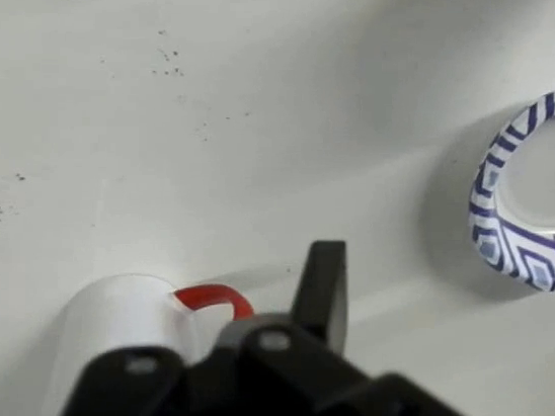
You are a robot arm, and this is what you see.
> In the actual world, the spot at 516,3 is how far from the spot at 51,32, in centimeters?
About 23.4 cm.
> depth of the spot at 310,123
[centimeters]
About 41.2 cm.
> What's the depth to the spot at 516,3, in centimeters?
About 38.6 cm.
